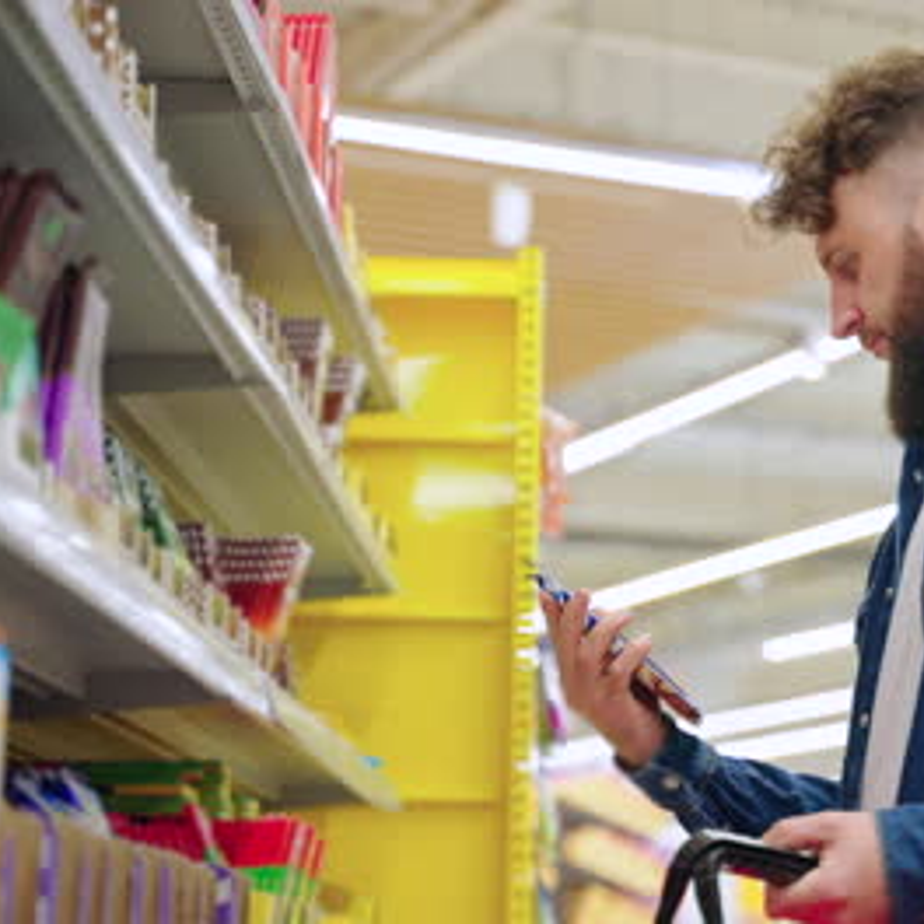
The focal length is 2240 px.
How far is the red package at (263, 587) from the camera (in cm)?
337.5
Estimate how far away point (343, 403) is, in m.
3.924
